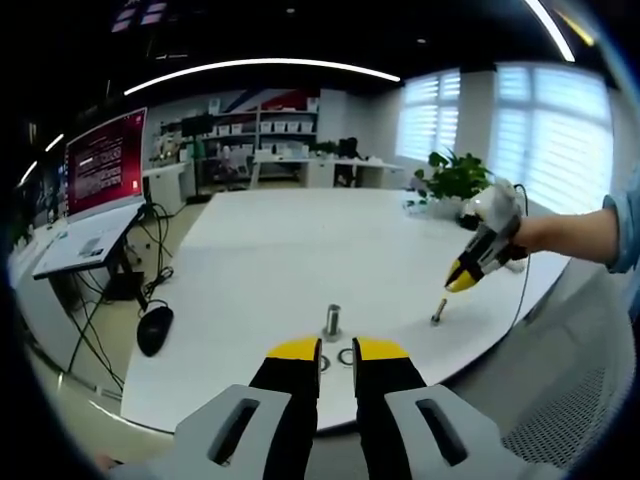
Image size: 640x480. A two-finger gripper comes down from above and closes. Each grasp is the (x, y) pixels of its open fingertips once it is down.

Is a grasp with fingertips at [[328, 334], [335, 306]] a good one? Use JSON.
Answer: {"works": true}

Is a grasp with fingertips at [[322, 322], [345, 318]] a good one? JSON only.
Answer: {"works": true}

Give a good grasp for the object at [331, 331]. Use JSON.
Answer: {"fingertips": [[320, 318], [345, 321]]}

